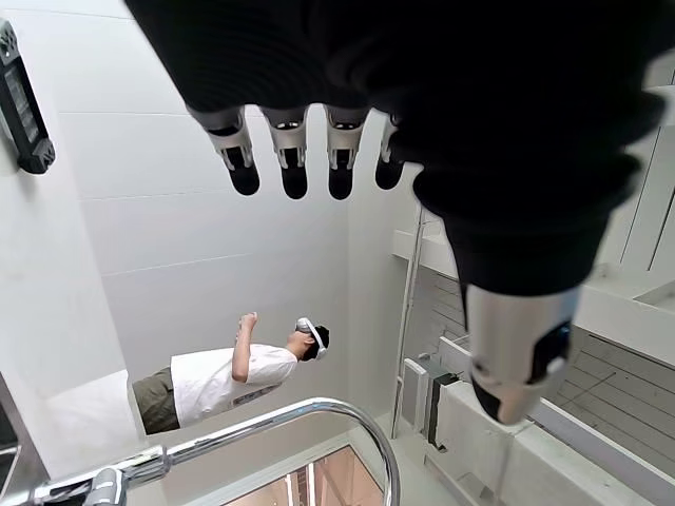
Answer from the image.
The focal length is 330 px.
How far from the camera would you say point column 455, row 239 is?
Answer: 6.4 centimeters.
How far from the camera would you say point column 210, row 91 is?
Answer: 7.5 centimeters.
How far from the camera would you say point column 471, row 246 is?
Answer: 6.2 centimeters.
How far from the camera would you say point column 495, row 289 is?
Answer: 6.5 centimeters.
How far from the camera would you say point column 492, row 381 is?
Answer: 7.6 centimeters.
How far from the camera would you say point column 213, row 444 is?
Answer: 38.7 centimeters.
